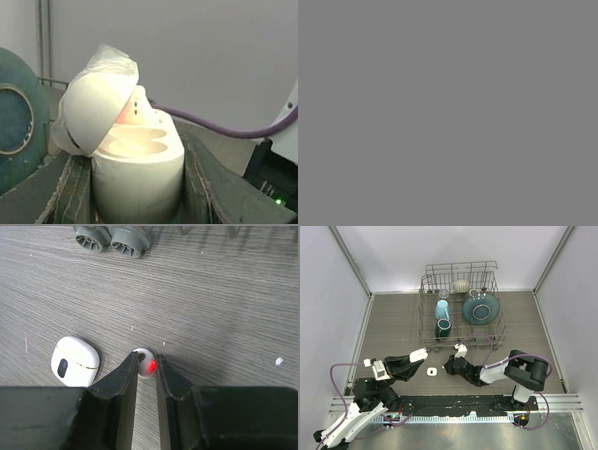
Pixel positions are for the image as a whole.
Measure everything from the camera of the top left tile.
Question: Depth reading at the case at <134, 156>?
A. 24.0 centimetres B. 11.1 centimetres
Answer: B

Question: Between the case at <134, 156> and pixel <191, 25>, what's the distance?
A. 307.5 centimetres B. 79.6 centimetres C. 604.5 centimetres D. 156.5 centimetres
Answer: B

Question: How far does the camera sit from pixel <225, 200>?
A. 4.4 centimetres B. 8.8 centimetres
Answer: B

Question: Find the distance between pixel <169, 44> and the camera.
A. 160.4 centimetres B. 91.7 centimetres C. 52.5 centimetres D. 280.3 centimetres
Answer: B

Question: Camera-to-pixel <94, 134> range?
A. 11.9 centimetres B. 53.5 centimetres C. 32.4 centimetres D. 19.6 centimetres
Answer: A

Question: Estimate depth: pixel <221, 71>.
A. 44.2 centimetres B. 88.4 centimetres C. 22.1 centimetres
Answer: B

